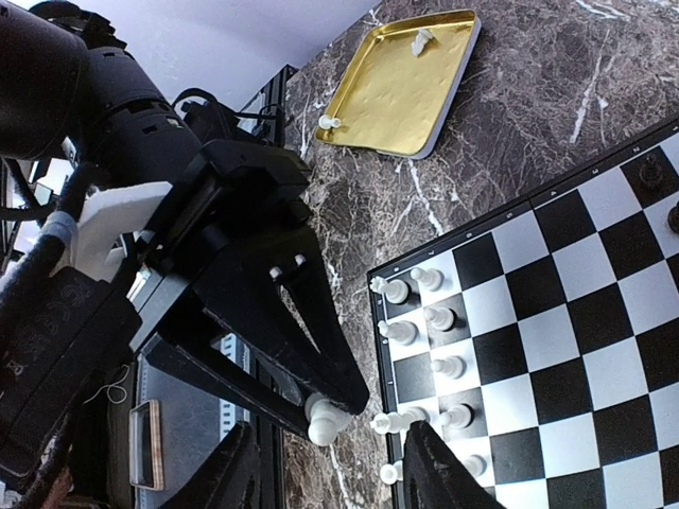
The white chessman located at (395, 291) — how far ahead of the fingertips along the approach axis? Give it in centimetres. 16.0
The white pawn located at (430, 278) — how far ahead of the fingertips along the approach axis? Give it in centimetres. 14.8
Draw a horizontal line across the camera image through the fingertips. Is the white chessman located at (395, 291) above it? yes
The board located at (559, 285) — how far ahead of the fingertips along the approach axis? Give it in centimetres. 9.4
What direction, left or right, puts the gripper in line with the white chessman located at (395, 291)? right
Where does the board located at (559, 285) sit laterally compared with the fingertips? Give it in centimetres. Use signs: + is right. +13.2
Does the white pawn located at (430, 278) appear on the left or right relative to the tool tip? right
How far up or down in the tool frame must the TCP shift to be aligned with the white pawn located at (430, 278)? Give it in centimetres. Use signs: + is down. +3.0
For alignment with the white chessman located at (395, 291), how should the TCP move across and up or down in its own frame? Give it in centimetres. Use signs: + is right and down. +4.6, +4.7
